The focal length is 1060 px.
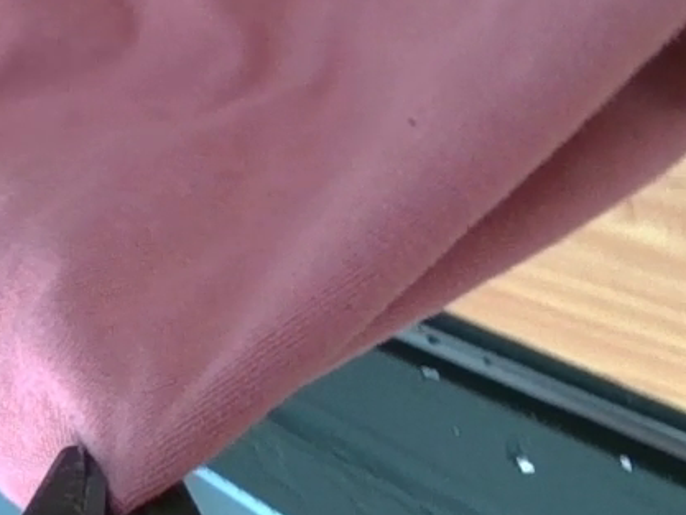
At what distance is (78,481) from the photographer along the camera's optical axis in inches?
4.71

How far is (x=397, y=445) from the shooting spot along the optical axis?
405 mm

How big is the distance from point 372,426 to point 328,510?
0.063 m

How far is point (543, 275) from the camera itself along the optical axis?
32.6cm

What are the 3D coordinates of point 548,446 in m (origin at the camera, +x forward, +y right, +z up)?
(0.355, 0.063, -0.061)

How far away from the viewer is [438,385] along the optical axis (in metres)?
0.377

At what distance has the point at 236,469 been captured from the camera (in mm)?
490

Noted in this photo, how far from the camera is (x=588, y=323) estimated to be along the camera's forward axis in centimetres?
32.5

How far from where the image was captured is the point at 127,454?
4.74 inches

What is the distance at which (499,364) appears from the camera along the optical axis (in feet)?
1.165

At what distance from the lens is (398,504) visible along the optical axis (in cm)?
41.6

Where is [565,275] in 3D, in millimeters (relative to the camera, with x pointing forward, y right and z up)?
(322, 61, -6)

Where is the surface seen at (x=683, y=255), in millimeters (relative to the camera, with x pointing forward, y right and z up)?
(294, 84, 0)
